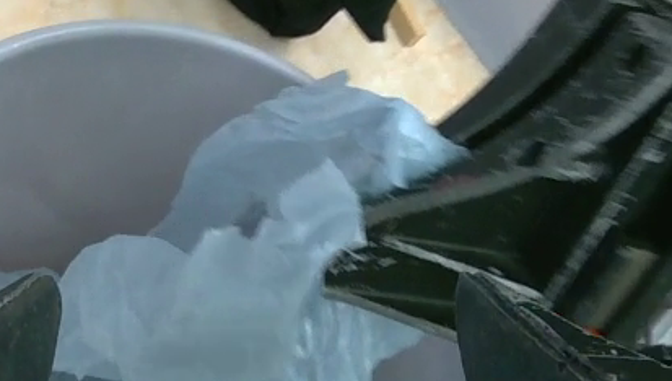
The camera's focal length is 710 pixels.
Is the spot at pixel 490,345 farther from the camera than the spot at pixel 39,96?

No

How far off is the spot at pixel 205,93 from the spot at pixel 609,350 in centimetres?

Straight line: 24.1 centimeters.

Give me the range from the camera to the spot at pixel 205,93. Use centimetres.

Looks like 31.5 centimeters.

Can you tell how far the spot at pixel 609,350 is from the camera in centimetres?

Somewhere near 10.5 centimeters.

